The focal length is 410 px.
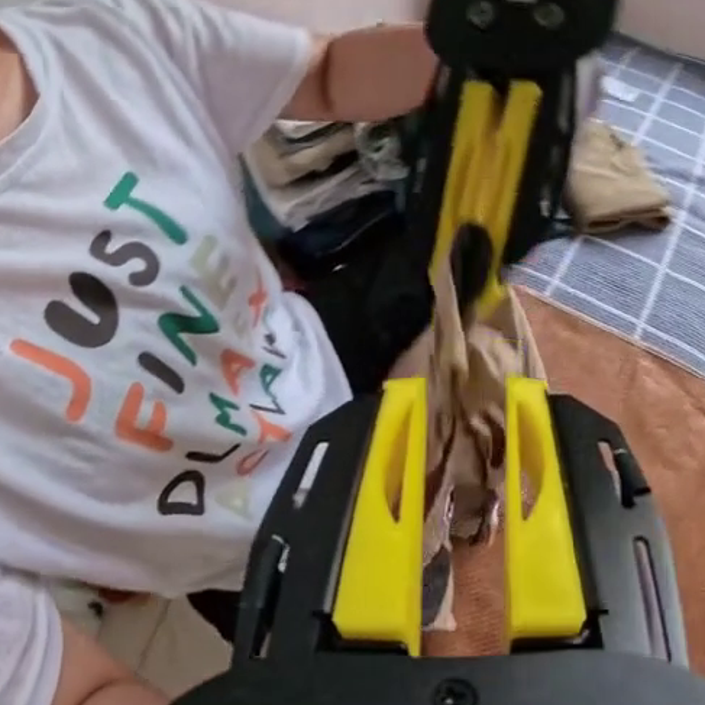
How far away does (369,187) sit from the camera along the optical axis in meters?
0.94

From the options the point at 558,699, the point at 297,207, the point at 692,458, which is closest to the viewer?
the point at 558,699

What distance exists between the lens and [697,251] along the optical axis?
0.88 meters

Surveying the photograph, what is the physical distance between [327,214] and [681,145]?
1.32 m

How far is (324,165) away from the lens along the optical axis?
3.048ft

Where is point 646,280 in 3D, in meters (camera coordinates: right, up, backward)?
(0.760, 0.215, -0.882)

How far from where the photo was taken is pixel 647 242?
36.68 inches

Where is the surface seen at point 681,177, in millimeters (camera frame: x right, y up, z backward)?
(1054, 646, -1010)

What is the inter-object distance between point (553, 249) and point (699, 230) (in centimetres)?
51.3

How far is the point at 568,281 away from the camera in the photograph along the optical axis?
3.077 feet

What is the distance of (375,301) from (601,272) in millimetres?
621

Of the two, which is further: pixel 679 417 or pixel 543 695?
pixel 679 417

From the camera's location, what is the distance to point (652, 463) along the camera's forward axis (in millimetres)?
687

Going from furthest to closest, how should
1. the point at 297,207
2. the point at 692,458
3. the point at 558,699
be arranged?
the point at 297,207, the point at 692,458, the point at 558,699

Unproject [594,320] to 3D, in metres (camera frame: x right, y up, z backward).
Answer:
(0.580, 0.089, -0.873)

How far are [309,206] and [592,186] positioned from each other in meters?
0.78

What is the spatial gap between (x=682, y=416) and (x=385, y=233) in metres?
0.82

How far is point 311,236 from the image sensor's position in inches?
38.37

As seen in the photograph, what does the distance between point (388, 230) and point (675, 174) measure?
103.7cm

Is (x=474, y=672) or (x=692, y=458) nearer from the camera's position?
(x=474, y=672)

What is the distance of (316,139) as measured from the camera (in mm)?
881

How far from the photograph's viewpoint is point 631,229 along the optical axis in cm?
96.4

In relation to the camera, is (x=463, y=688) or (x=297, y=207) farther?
(x=297, y=207)
